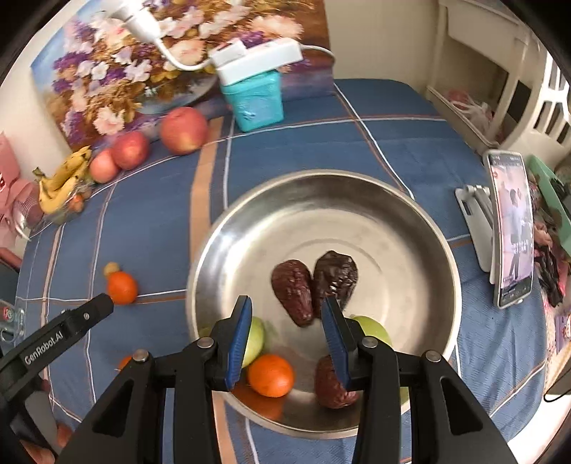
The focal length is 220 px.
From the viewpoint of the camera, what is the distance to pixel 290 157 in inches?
9.83

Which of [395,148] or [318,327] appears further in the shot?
[395,148]

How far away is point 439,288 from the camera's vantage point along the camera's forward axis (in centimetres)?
15.0

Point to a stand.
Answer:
[478,232]

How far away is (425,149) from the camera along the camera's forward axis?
0.784 ft

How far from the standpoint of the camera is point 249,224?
20.6 cm

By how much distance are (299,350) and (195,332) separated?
87 millimetres

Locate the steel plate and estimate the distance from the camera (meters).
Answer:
[357, 214], 0.206 meters

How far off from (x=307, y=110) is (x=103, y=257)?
1.273 ft

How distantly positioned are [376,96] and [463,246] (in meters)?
0.306

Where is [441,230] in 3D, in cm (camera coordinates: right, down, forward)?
(16.7, -1.5, 18.9)

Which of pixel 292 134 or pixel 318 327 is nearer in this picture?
pixel 318 327

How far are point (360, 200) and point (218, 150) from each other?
8.11 inches

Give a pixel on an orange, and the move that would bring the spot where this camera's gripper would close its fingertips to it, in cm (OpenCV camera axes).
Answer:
(271, 375), offset (-1.0, 5.5, 0.6)

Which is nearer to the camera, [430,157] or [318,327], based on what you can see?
[318,327]

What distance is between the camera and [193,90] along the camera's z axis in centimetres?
28.1

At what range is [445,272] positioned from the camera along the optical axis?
14.7 cm

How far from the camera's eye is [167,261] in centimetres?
21.9

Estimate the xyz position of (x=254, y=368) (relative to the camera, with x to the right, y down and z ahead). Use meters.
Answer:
(-0.022, 0.090, 0.140)

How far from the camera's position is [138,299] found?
206mm
